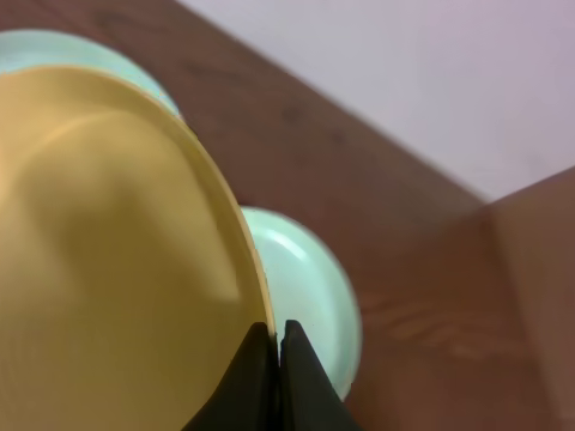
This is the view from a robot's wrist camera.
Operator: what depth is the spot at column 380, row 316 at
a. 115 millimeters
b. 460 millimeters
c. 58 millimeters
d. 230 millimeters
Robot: b
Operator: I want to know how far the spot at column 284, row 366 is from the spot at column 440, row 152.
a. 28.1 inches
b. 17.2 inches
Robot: a
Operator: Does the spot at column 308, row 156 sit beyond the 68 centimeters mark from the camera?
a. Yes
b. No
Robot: b
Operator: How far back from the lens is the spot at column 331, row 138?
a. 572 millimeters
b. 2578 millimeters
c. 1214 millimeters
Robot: a
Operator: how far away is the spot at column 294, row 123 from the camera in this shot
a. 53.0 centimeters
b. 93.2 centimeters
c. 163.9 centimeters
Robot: a
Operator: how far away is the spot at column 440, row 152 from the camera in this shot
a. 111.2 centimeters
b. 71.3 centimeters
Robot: b
